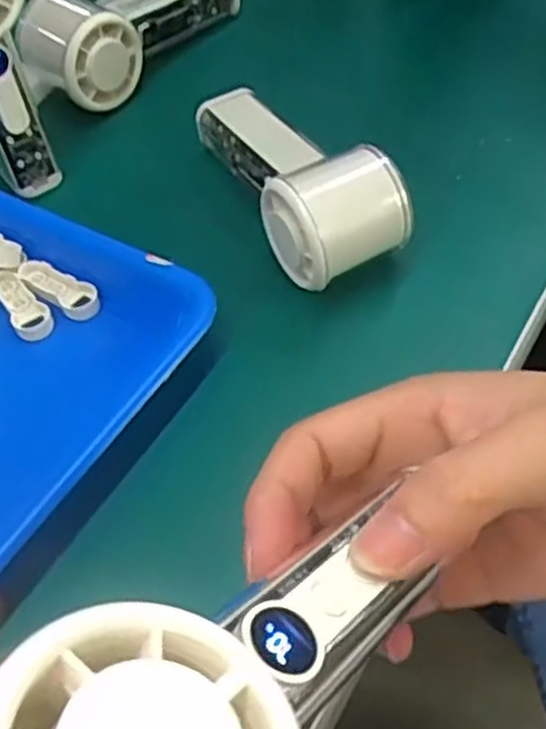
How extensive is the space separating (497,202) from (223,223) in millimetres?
156

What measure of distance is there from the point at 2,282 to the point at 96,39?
0.17 metres

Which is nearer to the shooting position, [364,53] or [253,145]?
[253,145]

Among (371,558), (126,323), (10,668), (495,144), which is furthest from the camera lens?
(495,144)

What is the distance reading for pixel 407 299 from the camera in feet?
1.40

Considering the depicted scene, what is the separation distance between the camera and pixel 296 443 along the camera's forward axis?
0.22m

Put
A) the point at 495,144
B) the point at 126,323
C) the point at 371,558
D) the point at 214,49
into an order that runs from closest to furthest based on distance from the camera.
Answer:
the point at 371,558, the point at 126,323, the point at 495,144, the point at 214,49

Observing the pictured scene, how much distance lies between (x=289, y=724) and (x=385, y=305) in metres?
0.30

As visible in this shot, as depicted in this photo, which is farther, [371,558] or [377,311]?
[377,311]

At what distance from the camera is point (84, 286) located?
0.43 m

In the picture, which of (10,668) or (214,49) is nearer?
(10,668)

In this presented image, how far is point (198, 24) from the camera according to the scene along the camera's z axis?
1.832 feet

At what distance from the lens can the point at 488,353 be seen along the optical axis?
1.402 feet

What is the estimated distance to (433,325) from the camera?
427mm

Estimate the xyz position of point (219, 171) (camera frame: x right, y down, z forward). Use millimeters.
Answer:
(-31, -111, 475)

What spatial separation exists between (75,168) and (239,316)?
0.555ft

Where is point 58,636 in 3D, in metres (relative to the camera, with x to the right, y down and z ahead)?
(-0.038, 0.048, 0.140)

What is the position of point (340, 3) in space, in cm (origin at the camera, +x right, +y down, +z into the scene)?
(5.0, -26.2, 60.3)

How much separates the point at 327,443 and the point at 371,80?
385mm

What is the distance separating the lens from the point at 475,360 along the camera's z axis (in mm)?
429

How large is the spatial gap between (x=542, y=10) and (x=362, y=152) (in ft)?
0.89

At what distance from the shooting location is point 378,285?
0.42 m

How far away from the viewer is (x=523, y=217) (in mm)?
457
